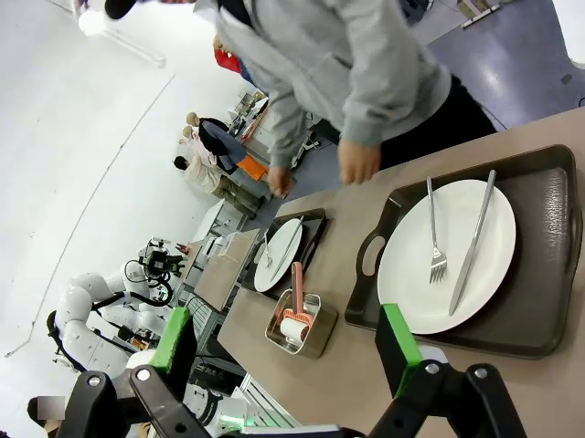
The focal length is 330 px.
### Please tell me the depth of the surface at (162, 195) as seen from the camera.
Approximately 4.665 meters.

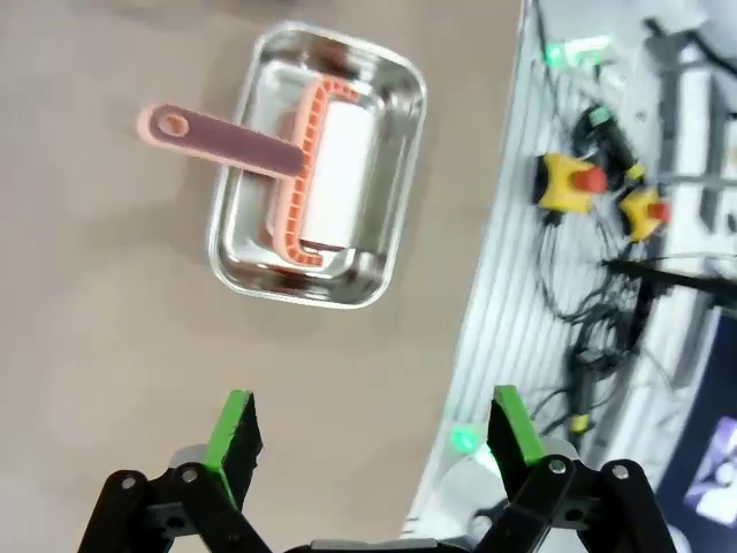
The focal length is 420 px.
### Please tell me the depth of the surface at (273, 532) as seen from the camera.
Approximately 0.368 meters.

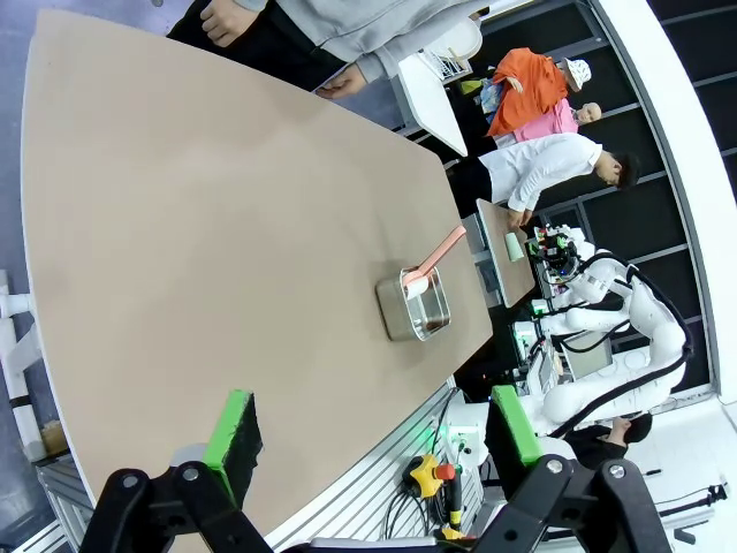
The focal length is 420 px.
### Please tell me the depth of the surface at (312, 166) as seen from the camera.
Approximately 0.648 meters.

